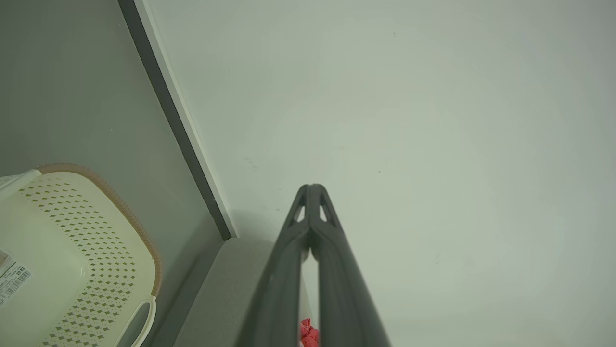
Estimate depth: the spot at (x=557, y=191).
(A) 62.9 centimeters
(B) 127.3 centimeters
(A)
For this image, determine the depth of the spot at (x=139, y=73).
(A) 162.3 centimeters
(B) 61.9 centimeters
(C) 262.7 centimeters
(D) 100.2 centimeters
(B)
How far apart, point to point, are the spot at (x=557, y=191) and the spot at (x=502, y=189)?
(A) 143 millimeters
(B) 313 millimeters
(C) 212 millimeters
(A)
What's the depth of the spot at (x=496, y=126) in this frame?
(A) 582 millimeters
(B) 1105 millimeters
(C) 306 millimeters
(A)
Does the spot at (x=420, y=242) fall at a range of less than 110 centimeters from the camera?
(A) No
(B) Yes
(B)
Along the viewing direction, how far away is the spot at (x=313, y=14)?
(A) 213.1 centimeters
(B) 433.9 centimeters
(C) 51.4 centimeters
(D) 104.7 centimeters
(C)
